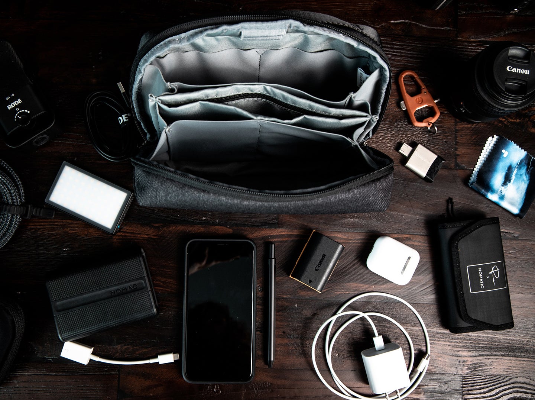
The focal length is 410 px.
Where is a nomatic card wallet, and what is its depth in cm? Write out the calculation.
Position in the image: (474, 276)
Edge pixels: (468, 221), (481, 330)
Size in pixels = √((481 − 468)² + (330 − 221)²) = 110 px
True size ≈ 11.7 cm
Depth = focal length × true size ÷ size in pixels = 410 × 11.7 ÷ 110 = 43.6 cm
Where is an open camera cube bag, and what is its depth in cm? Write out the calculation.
Position in the image: (262, 116)
Edge pixels: (132, 110), (380, 118)
Size in pixels = √((380 − 132)² + (118 − 110)²) = 248 px
True size ≈ 23.4 cm
Depth = focal length × true size ÷ size in pixels = 410 × 23.4 ÷ 248 = 38.7 cm
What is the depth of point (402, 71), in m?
0.46
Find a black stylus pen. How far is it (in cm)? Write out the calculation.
Position in the image: (272, 307)
Edge pixels: (271, 367), (272, 243)
Size in pixels = √((272 − 271)² + (367 − 243)²) = 124 px
True size ≈ 13.1 cm
Depth = focal length × true size ÷ size in pixels = 410 × 13.1 ÷ 124 = 43.3 cm
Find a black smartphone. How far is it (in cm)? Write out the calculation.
Position in the image: (219, 311)
Edge pixels: (215, 383), (221, 240)
Size in pixels = √((221 − 215)² + (383 − 240)²) = 143 px
True size ≈ 15.0 cm
Depth = focal length × true size ÷ size in pixels = 410 × 15.0 ÷ 143 = 43.0 cm
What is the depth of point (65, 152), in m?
0.45
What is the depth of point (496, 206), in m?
0.46
